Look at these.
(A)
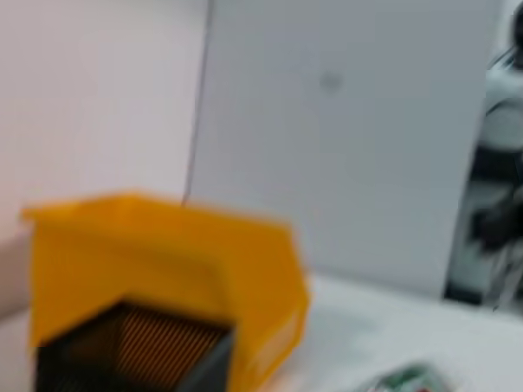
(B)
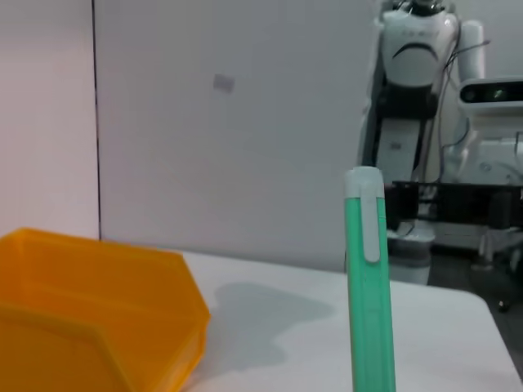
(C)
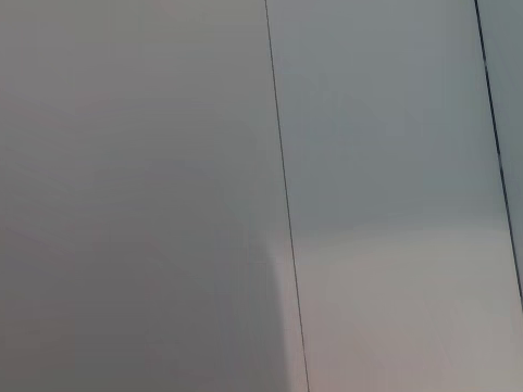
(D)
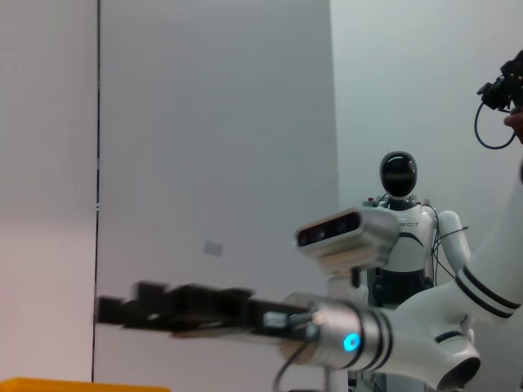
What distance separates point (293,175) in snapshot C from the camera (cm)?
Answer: 66.5 cm
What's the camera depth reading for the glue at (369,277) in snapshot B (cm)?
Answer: 19.6 cm
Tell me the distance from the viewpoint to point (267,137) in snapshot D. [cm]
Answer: 80.2 cm
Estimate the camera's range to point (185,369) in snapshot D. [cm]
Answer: 77.6 cm
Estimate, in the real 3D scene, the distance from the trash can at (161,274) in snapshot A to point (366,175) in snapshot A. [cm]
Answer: 43.4 cm
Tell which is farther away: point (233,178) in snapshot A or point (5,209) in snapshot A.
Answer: point (233,178) in snapshot A
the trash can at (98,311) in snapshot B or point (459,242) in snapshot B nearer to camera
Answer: the trash can at (98,311) in snapshot B
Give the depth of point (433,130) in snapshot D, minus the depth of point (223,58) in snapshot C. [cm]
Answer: 216.2 cm
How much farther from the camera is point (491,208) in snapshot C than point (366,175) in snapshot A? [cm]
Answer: 13.9 cm
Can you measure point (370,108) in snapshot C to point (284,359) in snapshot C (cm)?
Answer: 31.2 cm
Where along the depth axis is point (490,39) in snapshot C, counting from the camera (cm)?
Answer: 95.0 cm
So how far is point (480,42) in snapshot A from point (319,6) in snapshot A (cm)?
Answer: 21.9 cm
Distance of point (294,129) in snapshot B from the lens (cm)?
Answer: 72.7 cm
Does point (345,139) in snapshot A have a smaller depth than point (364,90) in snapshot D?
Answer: yes
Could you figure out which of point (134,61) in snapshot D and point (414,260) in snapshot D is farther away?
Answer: point (414,260) in snapshot D
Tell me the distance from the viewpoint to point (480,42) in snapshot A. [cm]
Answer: 68.8 cm
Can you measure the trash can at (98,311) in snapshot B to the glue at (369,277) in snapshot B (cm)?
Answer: 38.8 cm
